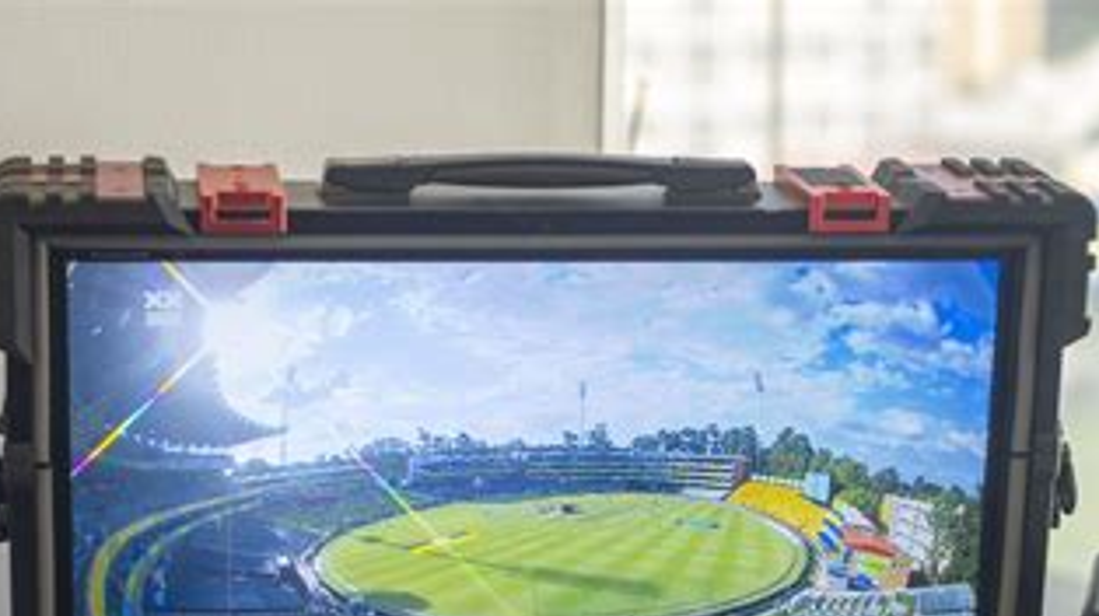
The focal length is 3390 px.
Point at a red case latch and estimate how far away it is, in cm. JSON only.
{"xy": [838, 201], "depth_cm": 169.7}
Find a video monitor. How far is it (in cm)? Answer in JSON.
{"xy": [516, 512], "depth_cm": 172.1}
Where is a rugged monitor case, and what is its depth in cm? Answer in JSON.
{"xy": [519, 222], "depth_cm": 169.4}
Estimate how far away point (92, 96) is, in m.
1.876
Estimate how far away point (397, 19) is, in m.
1.968
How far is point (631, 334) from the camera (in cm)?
171.5
